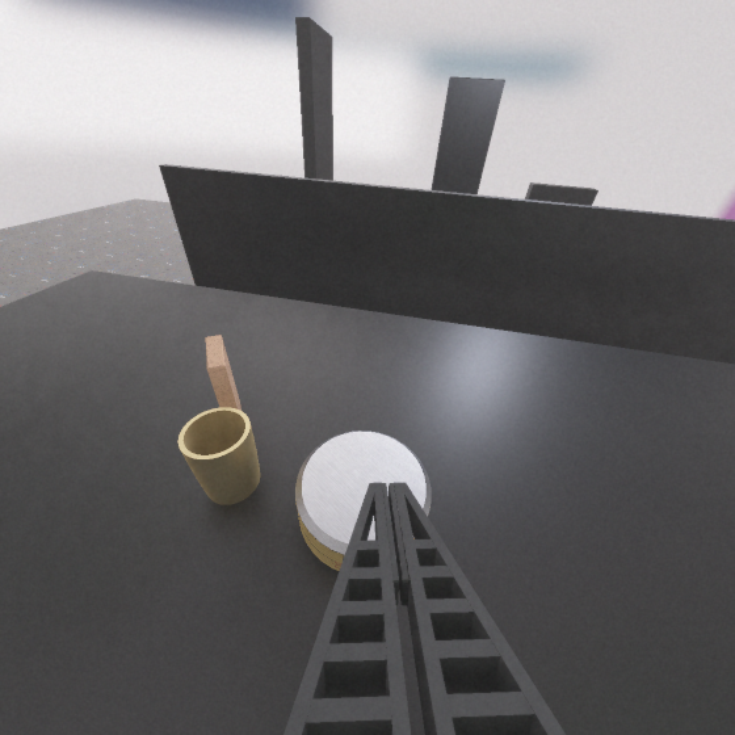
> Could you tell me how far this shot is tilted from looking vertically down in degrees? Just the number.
52
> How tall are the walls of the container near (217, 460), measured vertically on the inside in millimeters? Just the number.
52
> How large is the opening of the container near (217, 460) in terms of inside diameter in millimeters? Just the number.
35
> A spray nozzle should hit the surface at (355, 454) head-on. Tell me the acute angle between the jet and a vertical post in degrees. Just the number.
0
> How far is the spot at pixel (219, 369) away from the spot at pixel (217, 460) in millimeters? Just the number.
63
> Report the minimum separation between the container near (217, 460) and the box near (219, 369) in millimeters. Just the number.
18
